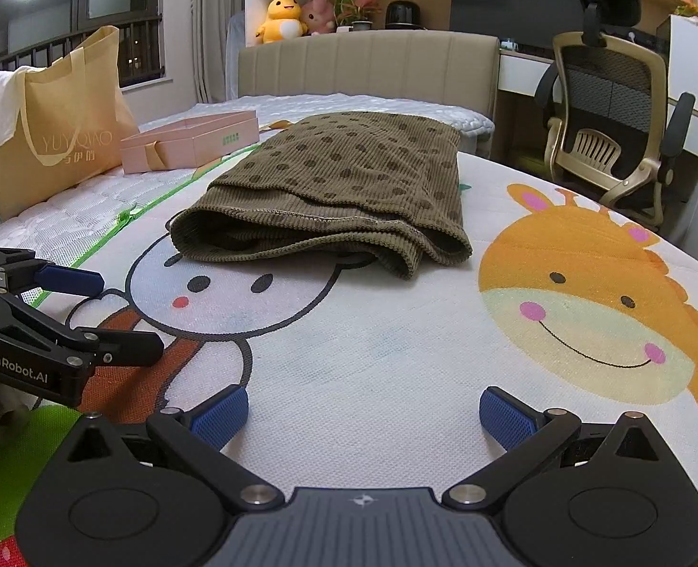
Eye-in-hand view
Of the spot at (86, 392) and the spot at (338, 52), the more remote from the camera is the spot at (338, 52).
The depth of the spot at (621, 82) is 78.7 centimetres.
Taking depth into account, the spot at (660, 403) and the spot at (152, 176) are 67.9 centimetres apart.
